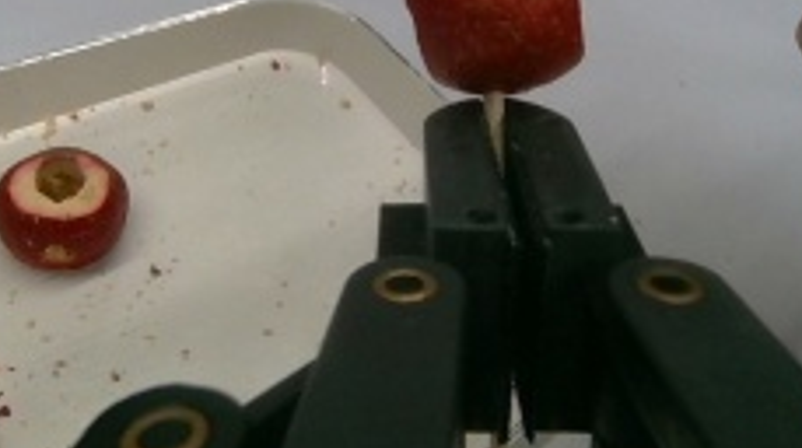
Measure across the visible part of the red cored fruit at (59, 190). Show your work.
Actual size ≈ 2.8 cm
Opposite edges: (59, 148), (59, 267)
Size in pixels = 267 - 148 = 119 px
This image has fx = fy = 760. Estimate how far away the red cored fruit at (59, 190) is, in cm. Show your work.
Depth = focal length * actual size / size in pixels = 760 * 2.8 / 119 = 17.9 cm
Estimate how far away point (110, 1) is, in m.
0.254
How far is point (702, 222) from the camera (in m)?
0.257
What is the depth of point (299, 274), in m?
0.196
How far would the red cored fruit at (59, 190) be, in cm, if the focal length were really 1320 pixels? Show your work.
Depth = focal length * actual size / size in pixels = 1320 * 2.8 / 119 = 31.1 cm
